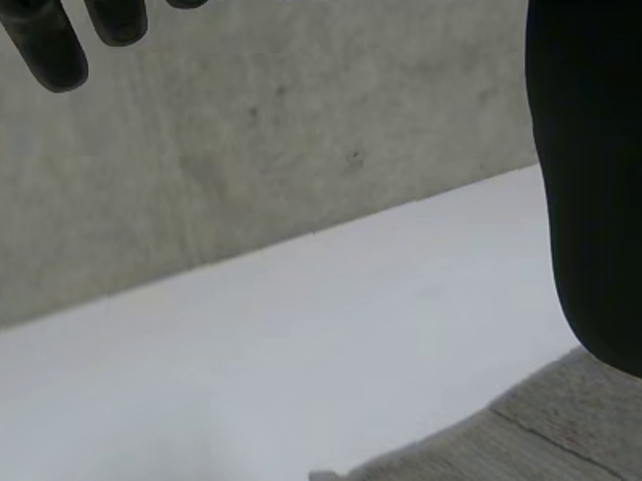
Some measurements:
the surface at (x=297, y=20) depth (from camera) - 684 millimetres
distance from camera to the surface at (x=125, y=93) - 624 millimetres
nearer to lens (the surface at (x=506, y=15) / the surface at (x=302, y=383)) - the surface at (x=302, y=383)
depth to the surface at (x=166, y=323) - 558 millimetres
